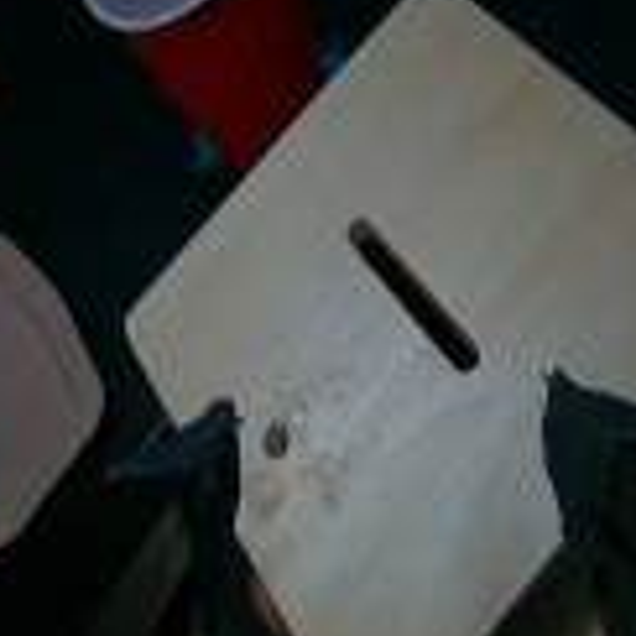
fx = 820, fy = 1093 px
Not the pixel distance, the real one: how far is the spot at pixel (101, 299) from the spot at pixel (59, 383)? 4.1 centimetres
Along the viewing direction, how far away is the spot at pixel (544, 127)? 24.6 centimetres
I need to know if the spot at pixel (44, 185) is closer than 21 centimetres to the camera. No
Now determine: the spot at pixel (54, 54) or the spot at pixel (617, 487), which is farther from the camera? The spot at pixel (54, 54)
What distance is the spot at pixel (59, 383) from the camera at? 44.2 centimetres
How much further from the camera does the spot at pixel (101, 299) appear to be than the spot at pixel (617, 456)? 34.2 centimetres
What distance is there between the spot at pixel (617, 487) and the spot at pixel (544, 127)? 14.8 centimetres
